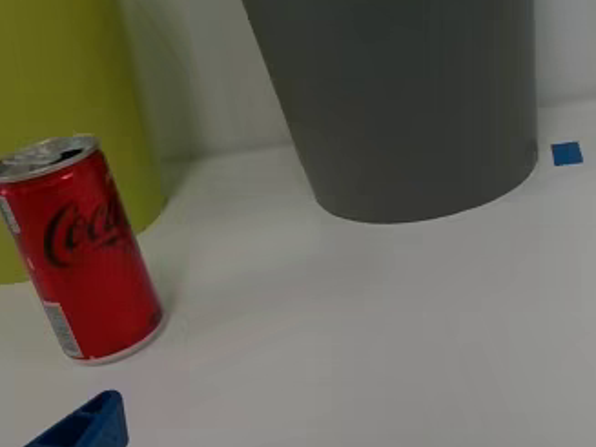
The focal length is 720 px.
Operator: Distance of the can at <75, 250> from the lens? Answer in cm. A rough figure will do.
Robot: 33 cm
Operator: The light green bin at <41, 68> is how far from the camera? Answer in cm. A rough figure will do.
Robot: 42 cm
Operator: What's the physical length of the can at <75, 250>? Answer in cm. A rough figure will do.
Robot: 11 cm
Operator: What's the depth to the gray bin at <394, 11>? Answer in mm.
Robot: 373 mm
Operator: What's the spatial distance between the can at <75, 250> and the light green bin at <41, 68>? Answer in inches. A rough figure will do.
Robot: 6 in
